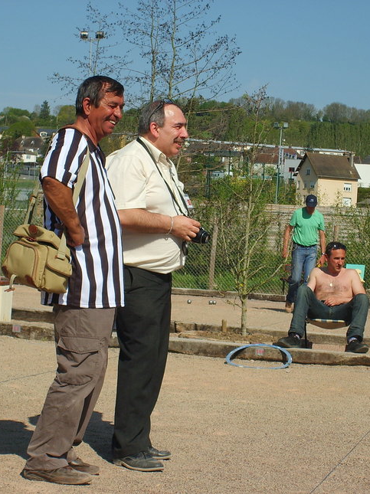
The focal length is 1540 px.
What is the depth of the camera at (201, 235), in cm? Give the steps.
Edges: (204, 229), (194, 243)
Real size ≈ 7.8 cm
Apparent size = √((204 − 194)² + (243 − 229)²) = 17 px
Depth = focal length × real size / apparent size = 1540 × 7.8 / 17 = 706.6 cm
